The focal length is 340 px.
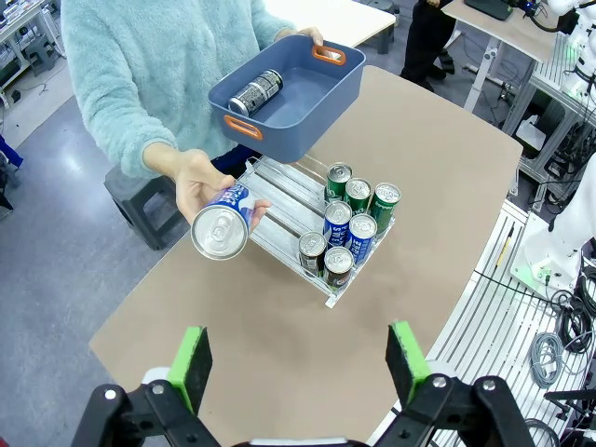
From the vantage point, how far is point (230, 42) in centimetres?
66.1

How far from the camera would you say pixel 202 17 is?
1.938 ft

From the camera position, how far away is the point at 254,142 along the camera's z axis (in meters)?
0.556

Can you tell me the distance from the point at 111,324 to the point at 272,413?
1.362 ft

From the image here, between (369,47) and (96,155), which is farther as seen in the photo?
(369,47)

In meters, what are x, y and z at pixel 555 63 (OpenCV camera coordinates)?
(1.474, -0.934, 1.347)

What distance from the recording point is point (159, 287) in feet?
2.330

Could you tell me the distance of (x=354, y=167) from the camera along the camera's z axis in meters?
0.839

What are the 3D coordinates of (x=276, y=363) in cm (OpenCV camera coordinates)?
(-4.5, 27.2, 62.8)

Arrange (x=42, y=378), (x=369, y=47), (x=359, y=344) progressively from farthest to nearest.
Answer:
(x=369, y=47) > (x=42, y=378) > (x=359, y=344)

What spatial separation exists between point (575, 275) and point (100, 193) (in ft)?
8.153

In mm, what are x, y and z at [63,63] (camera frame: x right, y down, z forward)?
(-2781, -1927, 2933)

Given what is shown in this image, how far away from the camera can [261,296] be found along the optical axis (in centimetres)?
69.4

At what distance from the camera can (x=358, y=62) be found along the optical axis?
0.603m

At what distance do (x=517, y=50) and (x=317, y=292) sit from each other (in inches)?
141.50

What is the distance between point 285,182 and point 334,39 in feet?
2.374

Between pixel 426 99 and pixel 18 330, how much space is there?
97.07 inches

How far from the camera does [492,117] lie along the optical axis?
7.142 ft

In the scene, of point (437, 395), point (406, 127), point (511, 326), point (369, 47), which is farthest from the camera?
point (369, 47)

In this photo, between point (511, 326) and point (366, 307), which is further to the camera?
point (511, 326)

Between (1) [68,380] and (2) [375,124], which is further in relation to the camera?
(1) [68,380]

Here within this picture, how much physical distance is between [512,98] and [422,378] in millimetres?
3020

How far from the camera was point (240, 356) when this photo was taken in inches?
25.04
